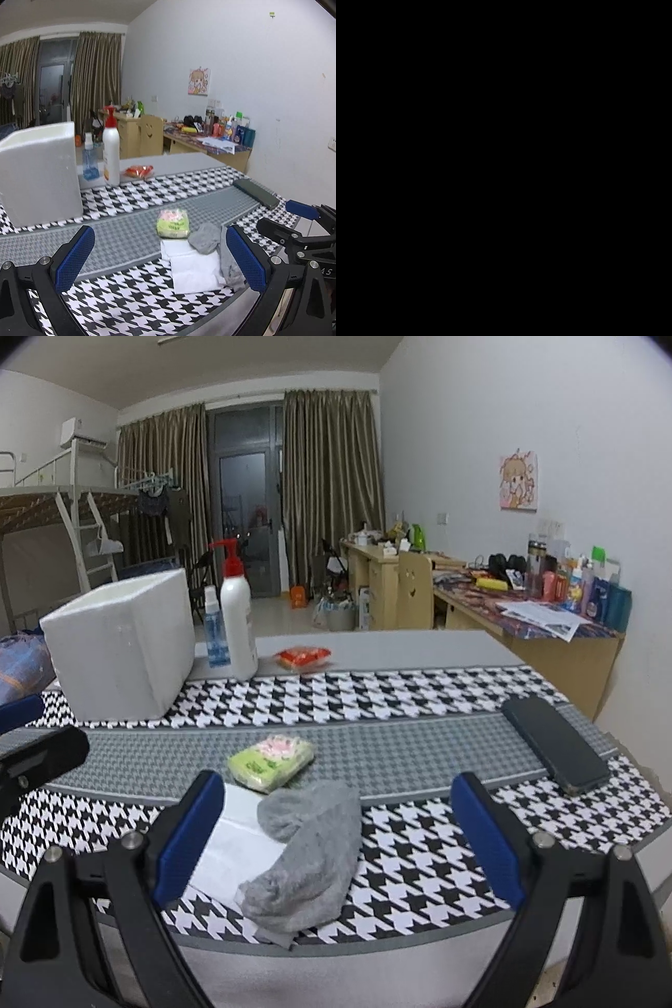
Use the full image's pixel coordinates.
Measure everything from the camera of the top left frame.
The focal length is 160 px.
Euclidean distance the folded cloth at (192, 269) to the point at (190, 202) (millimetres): 186
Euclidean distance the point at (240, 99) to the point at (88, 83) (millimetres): 3273
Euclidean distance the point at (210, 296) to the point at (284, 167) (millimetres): 1157
